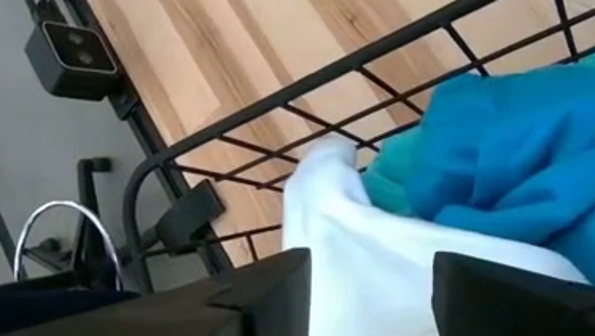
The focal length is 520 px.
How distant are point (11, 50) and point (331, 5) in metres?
2.085

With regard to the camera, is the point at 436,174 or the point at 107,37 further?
the point at 107,37

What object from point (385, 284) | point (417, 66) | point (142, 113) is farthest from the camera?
point (142, 113)

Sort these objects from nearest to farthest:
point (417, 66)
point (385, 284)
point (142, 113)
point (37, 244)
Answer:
point (385, 284)
point (417, 66)
point (142, 113)
point (37, 244)

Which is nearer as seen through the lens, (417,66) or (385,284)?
(385,284)

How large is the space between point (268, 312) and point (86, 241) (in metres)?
1.732

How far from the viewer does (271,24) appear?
32.3 cm

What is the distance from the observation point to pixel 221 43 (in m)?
0.344

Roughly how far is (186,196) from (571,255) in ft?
0.894

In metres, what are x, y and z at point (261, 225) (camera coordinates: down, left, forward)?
(0.036, 0.022, 0.327)

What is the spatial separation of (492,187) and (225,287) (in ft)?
0.294

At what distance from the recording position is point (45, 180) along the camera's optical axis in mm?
1928

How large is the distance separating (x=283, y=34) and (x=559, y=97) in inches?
8.29

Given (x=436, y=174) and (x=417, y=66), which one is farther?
(x=417, y=66)

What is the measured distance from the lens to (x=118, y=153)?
1718mm

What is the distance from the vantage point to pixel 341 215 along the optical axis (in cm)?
15.0

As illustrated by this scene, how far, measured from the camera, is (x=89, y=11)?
16.15 inches

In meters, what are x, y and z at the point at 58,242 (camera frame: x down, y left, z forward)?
(0.266, 0.843, 1.851)

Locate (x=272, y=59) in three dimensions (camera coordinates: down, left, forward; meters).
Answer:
(-0.067, 0.015, 0.322)

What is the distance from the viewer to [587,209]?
11.9 centimetres

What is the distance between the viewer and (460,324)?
0.093 m

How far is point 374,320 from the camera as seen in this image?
14.6 cm

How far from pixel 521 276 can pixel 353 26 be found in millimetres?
234
